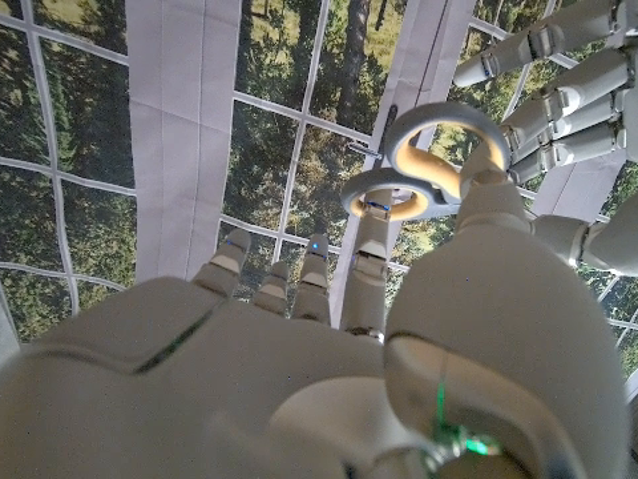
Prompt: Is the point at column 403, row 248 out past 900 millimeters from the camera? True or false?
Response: false

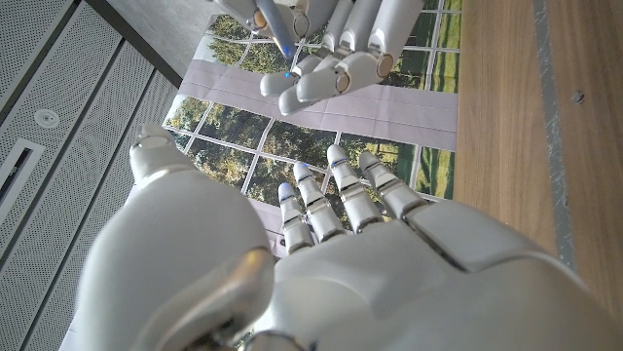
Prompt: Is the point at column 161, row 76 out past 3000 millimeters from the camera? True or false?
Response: false

